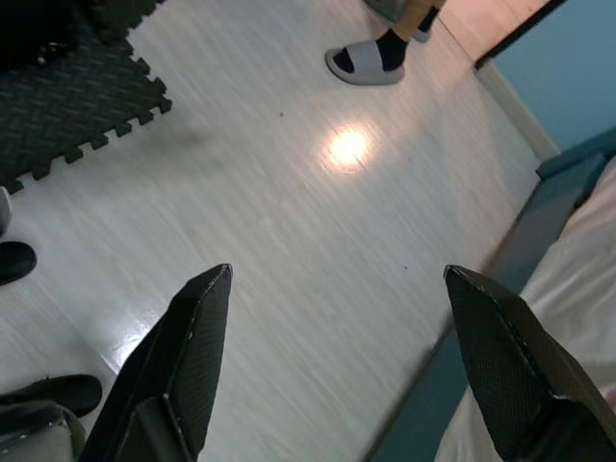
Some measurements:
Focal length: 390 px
Depth-wise, pixel (329, 147) or pixel (161, 77): which comes first?
a: pixel (329, 147) b: pixel (161, 77)

b

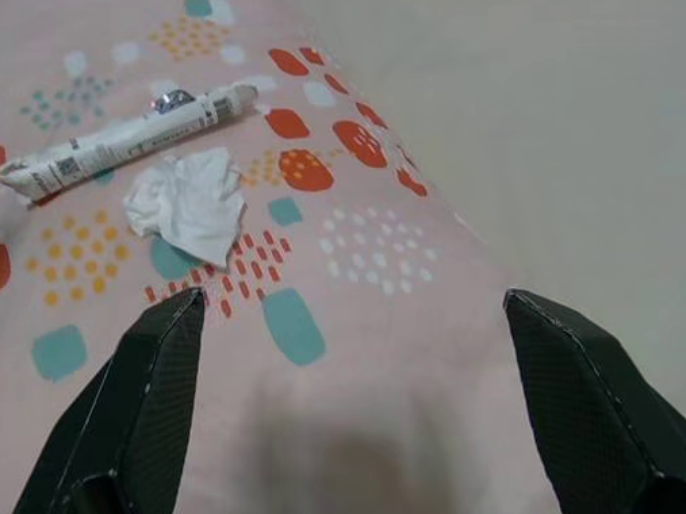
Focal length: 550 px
Depth-wise, pixel (659, 229) or pixel (268, 394): which comes first?
a: pixel (268, 394) b: pixel (659, 229)

a

